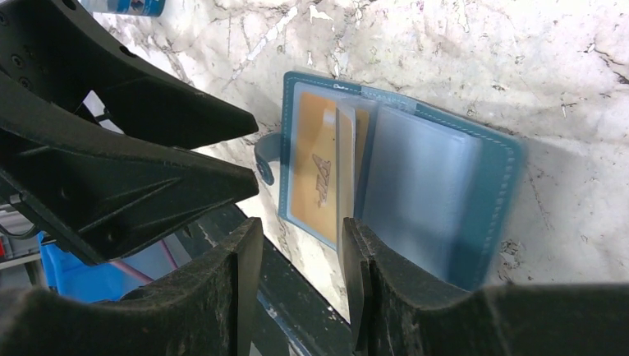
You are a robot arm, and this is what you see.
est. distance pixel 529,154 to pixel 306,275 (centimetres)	17.7
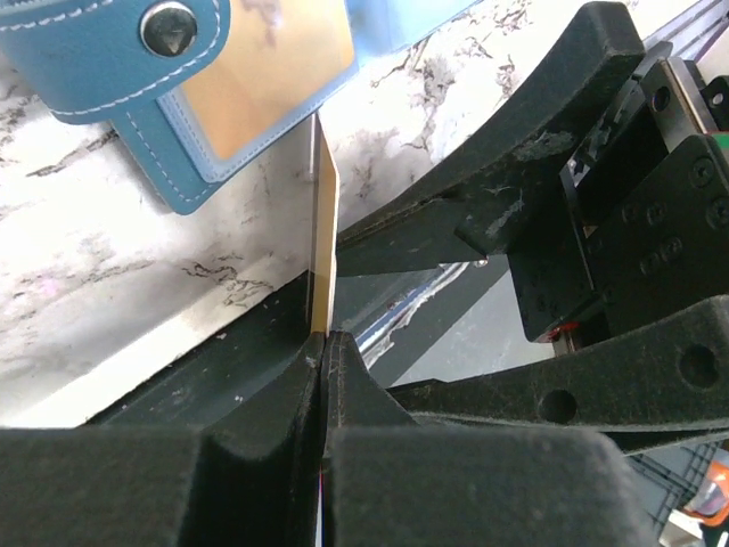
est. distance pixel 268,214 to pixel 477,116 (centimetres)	13.0
